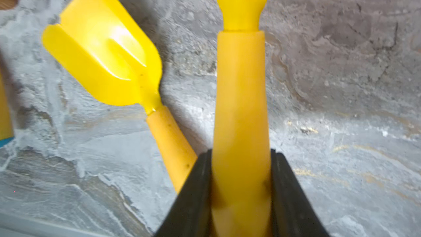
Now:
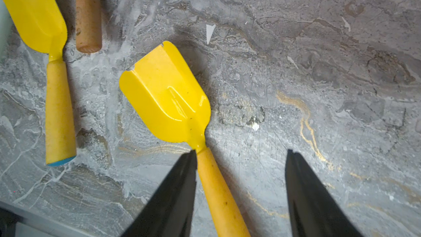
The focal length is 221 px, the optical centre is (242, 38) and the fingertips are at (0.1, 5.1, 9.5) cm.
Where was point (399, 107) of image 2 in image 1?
[389, 23]
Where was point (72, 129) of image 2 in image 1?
[5, 107]
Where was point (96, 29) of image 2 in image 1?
out of view
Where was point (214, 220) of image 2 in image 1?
[175, 186]
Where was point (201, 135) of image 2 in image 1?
[154, 93]
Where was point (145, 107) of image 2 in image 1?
[83, 69]
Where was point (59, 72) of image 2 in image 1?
out of view
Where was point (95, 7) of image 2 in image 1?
out of view
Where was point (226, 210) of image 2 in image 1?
[187, 172]
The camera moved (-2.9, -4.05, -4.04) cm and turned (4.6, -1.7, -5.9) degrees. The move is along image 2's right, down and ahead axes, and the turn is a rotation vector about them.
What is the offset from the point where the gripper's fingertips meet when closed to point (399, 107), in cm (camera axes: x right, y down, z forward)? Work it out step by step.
Match in image 1: (389, 23)
Lens distortion: small, but non-square pixels can throw off triangulation
Estimated depth ≈ 18.0 cm
Right of the camera ≈ 12.8 cm
Down from the camera ≈ 5.3 cm
Offset = (right, down, depth) - fingertips = (12.8, 5.3, 18.0) - (0.1, 5.1, 9.5) = (12.7, 0.2, 8.5) cm
Would the fingertips close on that exact spot? no
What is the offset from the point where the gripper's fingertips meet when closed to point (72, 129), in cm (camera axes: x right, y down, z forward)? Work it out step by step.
Match in image 1: (5, 107)
Lens distortion: small
With the camera's turn undone = (5, 107) rotated by (-4.6, 1.7, 5.9) degrees = (7, 100)
Shift in x = 7 - 72 = -65 px
Pixels from centre = 7 - 242 = -235 px
Depth = (focal length * move right - pixels from centre * move ahead) / shift = (221 * (-2.9) - (-235) * (-4.04)) / (-65) = (-640.9 - 949.4) / (-65) = -1590.3 / (-65) = 24.5 cm
Right of the camera ≈ -18.9 cm
Down from the camera ≈ 9.4 cm
Offset = (right, down, depth) - fingertips = (-18.9, 9.4, 24.5) - (0.1, 5.1, 9.5) = (-19.0, 4.3, 15.0) cm
Would the fingertips close on that exact spot? no
